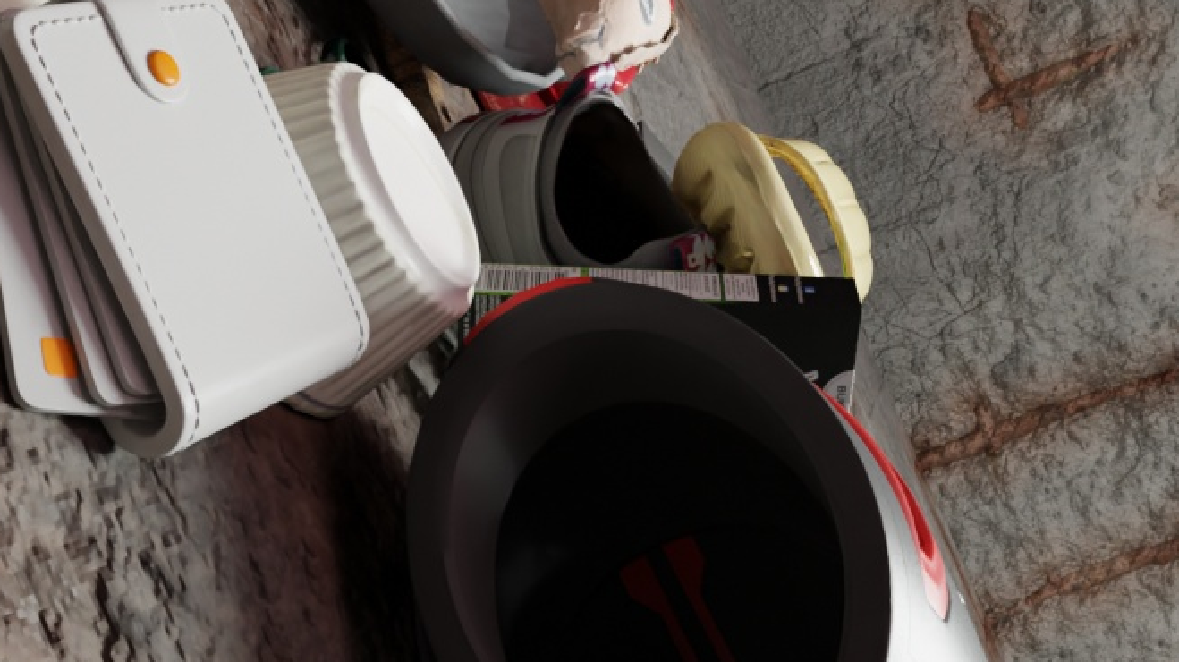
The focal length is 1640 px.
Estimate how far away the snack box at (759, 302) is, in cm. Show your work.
Edge pixels: (481, 274), (859, 343)
Real span ≈ 14.6 cm
Span in pixels = √((859 - 481)² + (343 - 274)²) = 384 px
Distance from the camera = focal length · real span / span in pixels = 1640 · 14.6 / 384 = 62.4 cm
